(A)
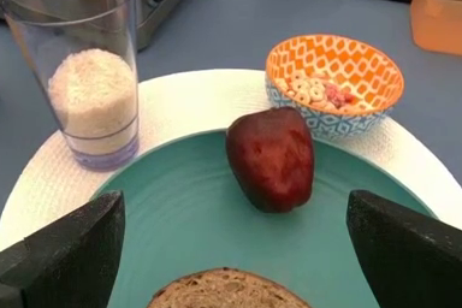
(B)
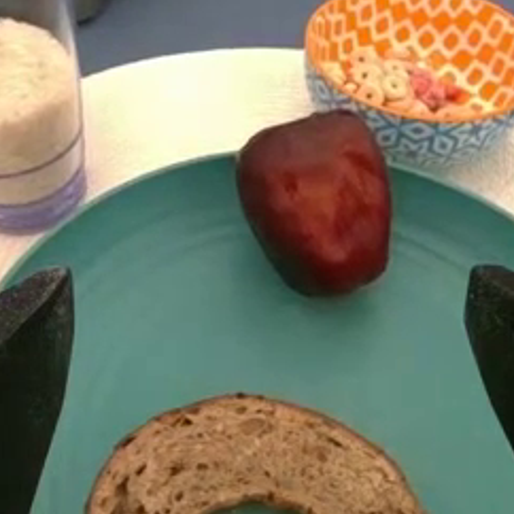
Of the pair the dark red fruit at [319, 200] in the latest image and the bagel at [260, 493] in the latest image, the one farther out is the dark red fruit.
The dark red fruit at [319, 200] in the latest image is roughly two inches across.
